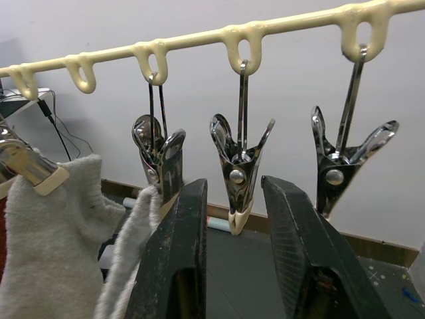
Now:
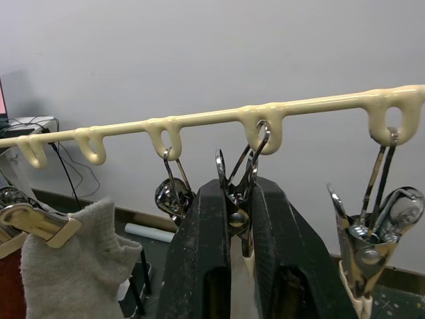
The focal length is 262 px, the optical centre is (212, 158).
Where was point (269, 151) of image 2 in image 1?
moved
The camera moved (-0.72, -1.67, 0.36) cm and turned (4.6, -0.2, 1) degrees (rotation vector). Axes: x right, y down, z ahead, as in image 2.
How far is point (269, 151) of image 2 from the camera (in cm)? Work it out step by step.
Match in image 1: it moved, so can't triangulate
Depth ≈ 9.3 cm
